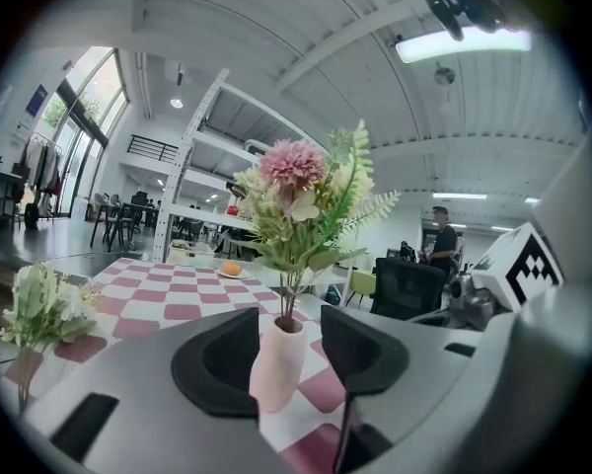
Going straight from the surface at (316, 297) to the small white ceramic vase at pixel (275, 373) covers two hundred twelve centimetres.
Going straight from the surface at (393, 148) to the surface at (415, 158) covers fifty-eight centimetres.
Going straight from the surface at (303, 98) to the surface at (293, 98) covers eighteen centimetres.
